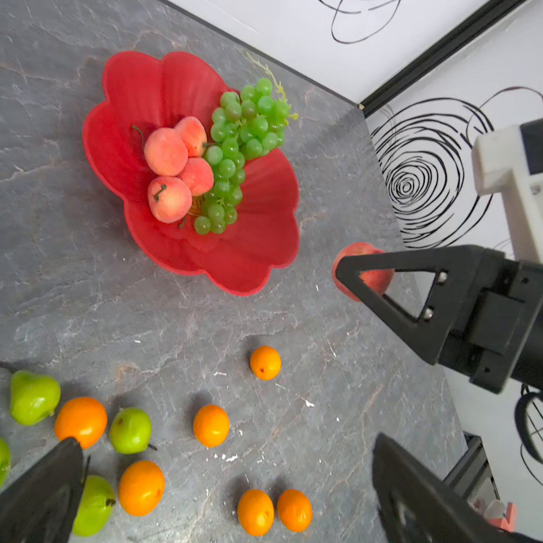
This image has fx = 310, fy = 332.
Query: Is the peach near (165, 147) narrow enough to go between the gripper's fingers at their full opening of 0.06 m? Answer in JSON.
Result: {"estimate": true}
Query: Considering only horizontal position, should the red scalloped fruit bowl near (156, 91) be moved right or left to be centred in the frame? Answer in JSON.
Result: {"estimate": "right"}
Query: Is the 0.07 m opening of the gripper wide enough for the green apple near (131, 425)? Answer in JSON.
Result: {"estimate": true}
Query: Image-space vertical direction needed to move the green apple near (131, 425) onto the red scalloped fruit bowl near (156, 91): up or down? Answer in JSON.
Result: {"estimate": "up"}
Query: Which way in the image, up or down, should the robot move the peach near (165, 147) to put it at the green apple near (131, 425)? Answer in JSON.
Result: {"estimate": "down"}
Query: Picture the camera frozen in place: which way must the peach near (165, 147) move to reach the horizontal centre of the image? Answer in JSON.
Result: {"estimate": "right"}
